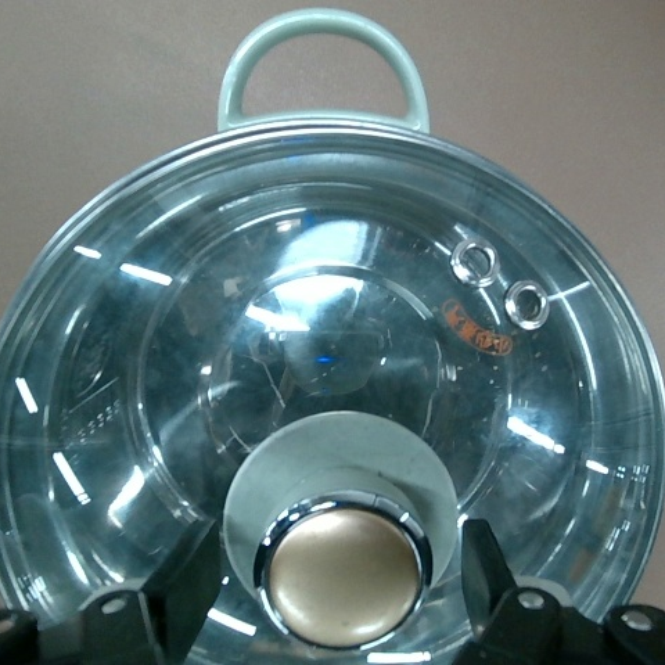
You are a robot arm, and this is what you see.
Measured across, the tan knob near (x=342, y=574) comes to 4 centimeters.
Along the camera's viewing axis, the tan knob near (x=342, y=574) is 14 centimeters out.
